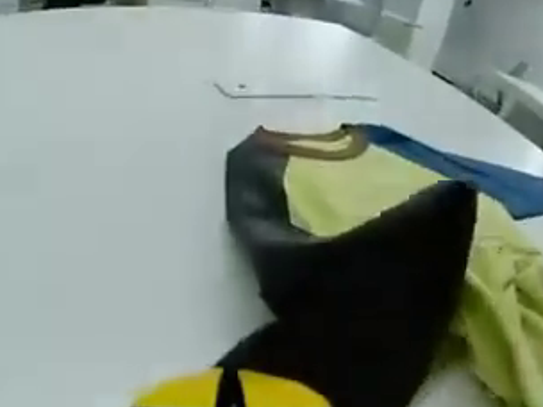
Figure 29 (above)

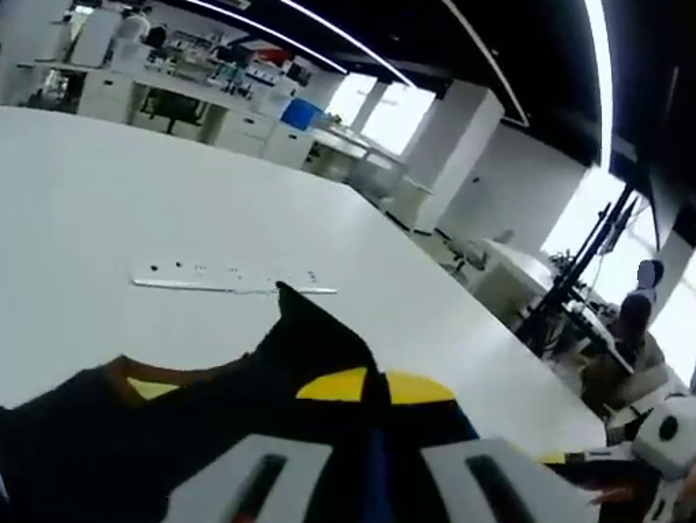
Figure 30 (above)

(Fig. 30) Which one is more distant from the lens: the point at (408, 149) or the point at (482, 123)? It would be the point at (408, 149).
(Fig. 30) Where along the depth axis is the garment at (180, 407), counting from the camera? Estimated at 16.6cm.
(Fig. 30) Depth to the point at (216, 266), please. Close to 34.1cm.
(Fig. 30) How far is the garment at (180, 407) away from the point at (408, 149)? Roughly 551.5cm.
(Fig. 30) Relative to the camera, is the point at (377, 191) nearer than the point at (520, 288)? no
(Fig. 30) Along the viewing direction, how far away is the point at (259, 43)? It's about 515.9cm away.
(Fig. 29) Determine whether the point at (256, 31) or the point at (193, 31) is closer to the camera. The point at (193, 31) is closest.
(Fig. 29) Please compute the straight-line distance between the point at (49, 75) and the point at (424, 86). My estimate is 76.0cm.
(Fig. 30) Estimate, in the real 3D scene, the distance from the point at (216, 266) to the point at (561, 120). Somewhere around 484.1cm.
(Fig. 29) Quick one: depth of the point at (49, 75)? The camera is 40.8cm from the point at (49, 75).
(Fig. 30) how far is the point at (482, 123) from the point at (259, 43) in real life 541.1cm
